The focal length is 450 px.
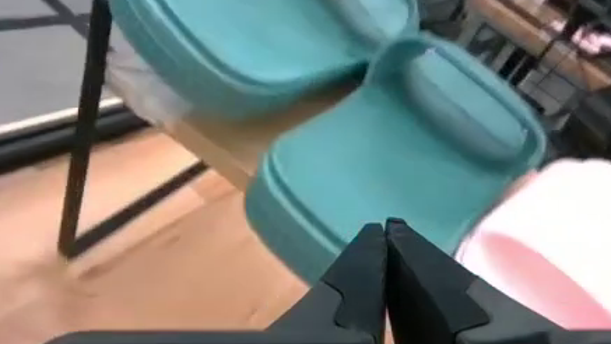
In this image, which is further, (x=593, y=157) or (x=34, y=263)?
(x=593, y=157)

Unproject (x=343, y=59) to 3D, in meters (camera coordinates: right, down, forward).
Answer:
(0.021, -0.062, 0.248)

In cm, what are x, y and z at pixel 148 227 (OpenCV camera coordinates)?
(-11.5, 4.1, 34.4)

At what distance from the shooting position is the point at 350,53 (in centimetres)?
25.8

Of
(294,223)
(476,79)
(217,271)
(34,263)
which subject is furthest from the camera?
(217,271)

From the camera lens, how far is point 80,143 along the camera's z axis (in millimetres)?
246

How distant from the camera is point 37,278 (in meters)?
0.285

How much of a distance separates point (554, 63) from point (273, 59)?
177.0 cm

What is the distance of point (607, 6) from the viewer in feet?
5.159

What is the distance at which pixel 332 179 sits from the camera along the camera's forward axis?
7.04 inches

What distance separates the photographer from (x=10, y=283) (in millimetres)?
277

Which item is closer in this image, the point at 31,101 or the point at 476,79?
the point at 476,79

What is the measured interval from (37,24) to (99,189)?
189.2 centimetres

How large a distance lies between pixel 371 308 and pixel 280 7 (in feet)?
0.701

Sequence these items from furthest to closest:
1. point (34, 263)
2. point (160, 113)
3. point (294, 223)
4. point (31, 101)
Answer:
point (31, 101) → point (34, 263) → point (160, 113) → point (294, 223)

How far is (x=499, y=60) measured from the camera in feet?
9.161

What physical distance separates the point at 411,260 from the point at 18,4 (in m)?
2.323

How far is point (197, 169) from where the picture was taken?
40.8 cm

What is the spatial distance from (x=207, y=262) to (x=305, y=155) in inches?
7.56

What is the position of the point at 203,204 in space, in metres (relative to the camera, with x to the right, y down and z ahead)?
(-0.083, 0.027, 0.382)

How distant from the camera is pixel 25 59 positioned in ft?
5.621

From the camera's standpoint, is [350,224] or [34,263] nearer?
[350,224]

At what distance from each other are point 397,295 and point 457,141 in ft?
0.569
